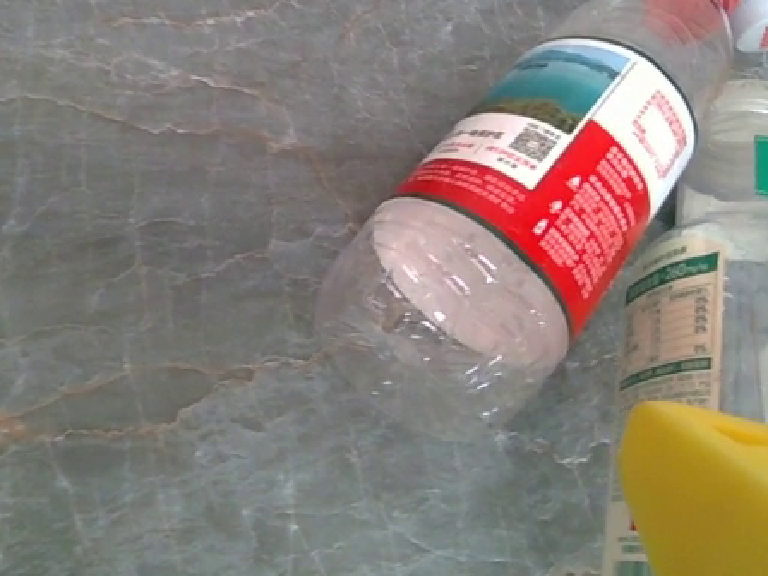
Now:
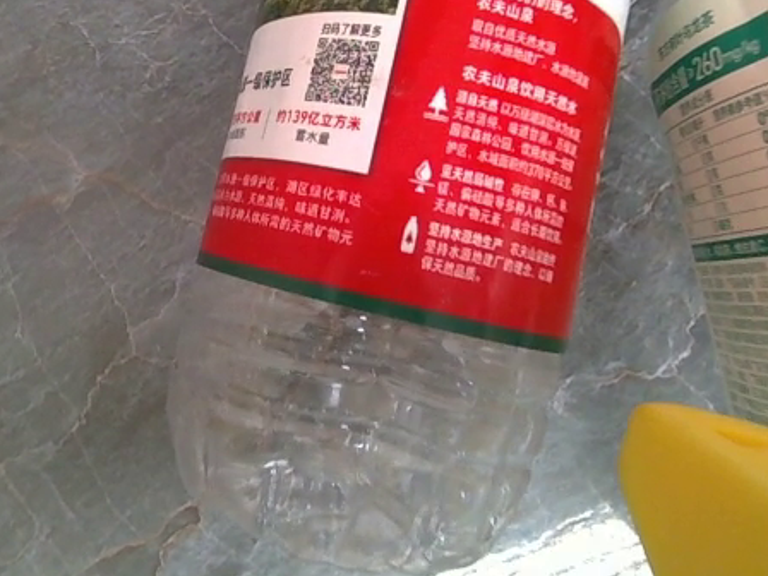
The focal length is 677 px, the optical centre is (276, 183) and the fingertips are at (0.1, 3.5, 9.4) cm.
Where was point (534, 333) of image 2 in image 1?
[570, 316]
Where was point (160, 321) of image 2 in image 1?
[293, 247]
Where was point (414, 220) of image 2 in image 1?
[544, 221]
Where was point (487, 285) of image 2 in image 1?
[564, 273]
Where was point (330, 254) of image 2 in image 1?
[499, 212]
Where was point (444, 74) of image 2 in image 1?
[582, 171]
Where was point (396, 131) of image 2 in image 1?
[552, 180]
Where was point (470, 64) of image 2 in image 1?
[594, 175]
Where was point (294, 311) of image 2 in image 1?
[467, 227]
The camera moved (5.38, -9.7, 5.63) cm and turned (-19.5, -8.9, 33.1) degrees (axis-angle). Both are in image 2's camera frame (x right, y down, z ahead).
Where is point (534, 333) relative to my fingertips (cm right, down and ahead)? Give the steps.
Match in image 1: (570, 316)
Lens distortion: small
Without the rotation = (570, 316) rotated by (19.5, 8.9, -33.1) degrees = (673, -142)
Disparity in y = -142 − 333 = -475 px
Pixels from centre = -142 − 183 = -325 px
Depth = (focal length × move down − pixels from centre × move ahead) / disparity = (677 × (-9.7) − (-325) × 5.63) / (-475) = (-6566.9 − (-1829.75)) / (-475) = -4737.15 / (-475) = 10.0 cm
Right of the camera = (x − centre x) × depth / focal length = (534 − 276) × 10.0 / 677 = 3.8 cm
Down from the camera = (y − centre y) × depth / focal length = (333 − 183) × 10.0 / 677 = 2.2 cm
From the fingertips = (right, down, depth) − fingertips = (3.8, 2.2, 10.0) − (0.1, 3.5, 9.4) = (3.7, -1.3, 0.6) cm
Would closing now pinch that exact spot? maybe
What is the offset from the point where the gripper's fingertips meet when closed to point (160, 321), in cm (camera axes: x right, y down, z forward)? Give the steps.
Match in image 1: (293, 247)
Lens distortion: small
Without the rotation = (293, 247) rotated by (19.5, 8.9, -33.1) degrees = (363, -27)
Disparity in y = -27 − 321 = -348 px
Pixels from centre = -27 − 183 = -210 px
Depth = (focal length × move down − pixels from centre × move ahead) / disparity = (677 × (-9.7) − (-210) × 5.63) / (-348) = (-6566.9 − (-1182.3)) / (-348) = -5384.6 / (-348) = 15.5 cm
Right of the camera = (x − centre x) × depth / focal length = (160 − 276) × 15.5 / 677 = -2.7 cm
Down from the camera = (y − centre y) × depth / focal length = (321 − 183) × 15.5 / 677 = 3.2 cm
From the fingertips = (right, down, depth) − fingertips = (-2.7, 3.2, 15.5) − (0.1, 3.5, 9.4) = (-2.8, -0.3, 6.1) cm
Would closing now pinch that exact spot? no
